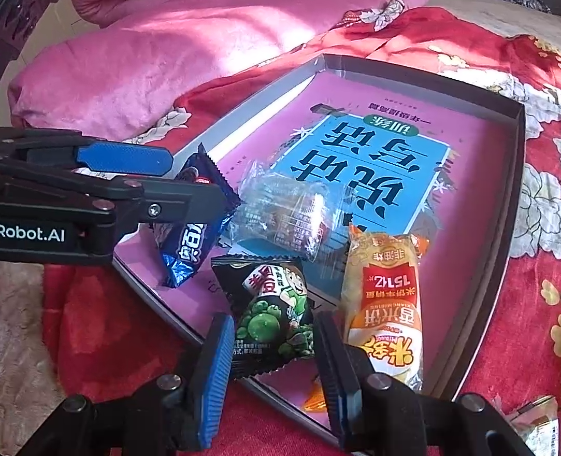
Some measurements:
Where along the depth axis is the spot at (x=393, y=374), counting from the camera (millimeters)?
~110 mm
What is the depth value of the spot at (x=465, y=134) (millimeters)?
~234 mm
What's the distance to the spot at (x=264, y=346) from the camera position (millimeters)?
~126 mm
Report the depth difference of the spot at (x=492, y=151) with respect to the spot at (x=91, y=218). Answer in millimeters.
~138 mm
closer to camera: the spot at (x=359, y=138) or the spot at (x=500, y=28)?
The spot at (x=359, y=138)
